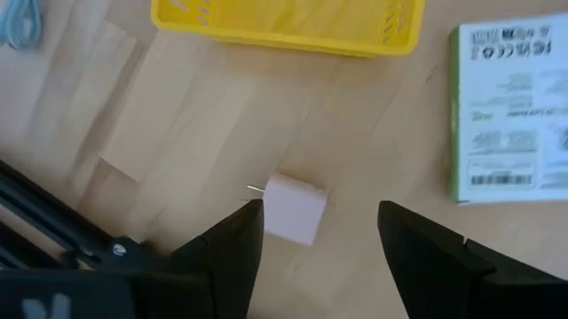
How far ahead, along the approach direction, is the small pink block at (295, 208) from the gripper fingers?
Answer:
8.5 cm
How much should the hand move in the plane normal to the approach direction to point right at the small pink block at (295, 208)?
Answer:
0.4 cm left, 4.6 cm down
